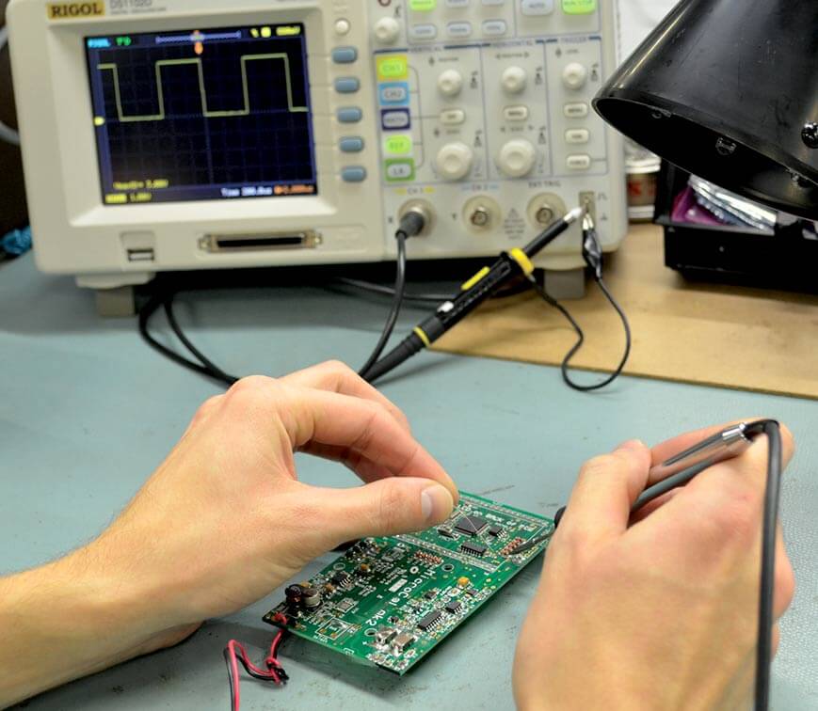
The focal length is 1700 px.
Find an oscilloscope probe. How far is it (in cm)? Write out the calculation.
Location: (472, 296)
Edges: (366, 379), (583, 208)
Span in the image = √((583 - 366)² + (379 - 208)²) = 276 px
Real span ≈ 13.3 cm
Depth = focal length · real span / span in the image = 1700 · 13.3 / 276 = 81.9 cm
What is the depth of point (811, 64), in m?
0.59
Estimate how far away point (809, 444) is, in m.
0.71
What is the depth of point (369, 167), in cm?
84.5
